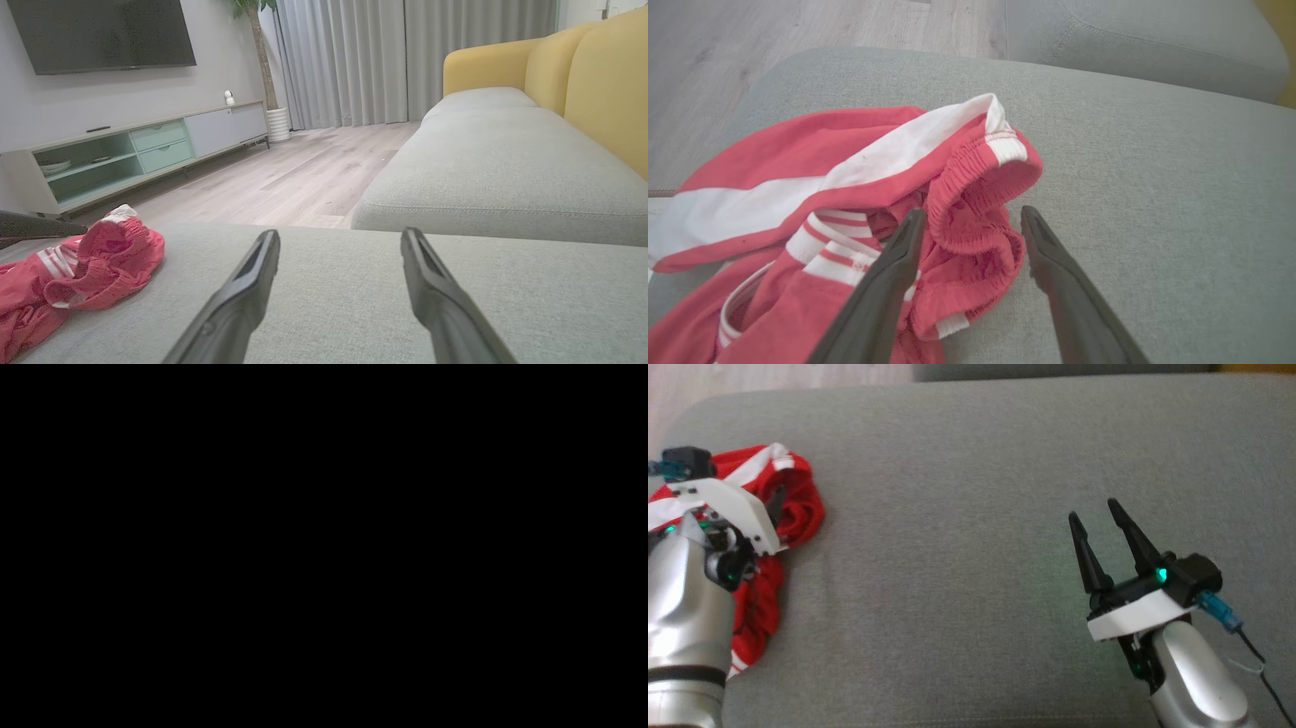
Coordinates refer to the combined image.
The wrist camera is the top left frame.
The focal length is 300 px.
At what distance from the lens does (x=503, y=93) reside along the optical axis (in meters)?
1.92

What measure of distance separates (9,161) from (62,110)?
479 mm

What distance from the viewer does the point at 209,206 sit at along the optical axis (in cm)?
181.3

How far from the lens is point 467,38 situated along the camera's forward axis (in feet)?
10.50

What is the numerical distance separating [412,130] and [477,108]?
5.449 ft

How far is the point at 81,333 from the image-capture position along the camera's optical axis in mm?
303

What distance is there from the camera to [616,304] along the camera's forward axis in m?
0.22

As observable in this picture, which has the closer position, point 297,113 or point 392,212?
point 392,212

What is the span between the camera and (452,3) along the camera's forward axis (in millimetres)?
3163

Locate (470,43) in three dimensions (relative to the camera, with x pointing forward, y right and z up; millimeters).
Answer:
(3198, 1518, 1438)

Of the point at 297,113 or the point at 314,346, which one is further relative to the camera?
the point at 297,113

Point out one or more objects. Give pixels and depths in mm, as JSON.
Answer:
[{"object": "TV console", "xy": [127, 148], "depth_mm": 2021}, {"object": "garment", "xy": [96, 256], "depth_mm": 358}]

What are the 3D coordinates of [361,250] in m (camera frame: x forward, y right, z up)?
(0.369, 0.046, -0.086)

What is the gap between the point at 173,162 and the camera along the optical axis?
227.3 cm

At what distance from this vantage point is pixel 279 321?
26.4cm

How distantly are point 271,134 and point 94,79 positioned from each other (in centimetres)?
168.2

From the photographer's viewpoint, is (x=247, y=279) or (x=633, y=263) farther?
(x=633, y=263)

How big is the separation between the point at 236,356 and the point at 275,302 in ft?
0.78
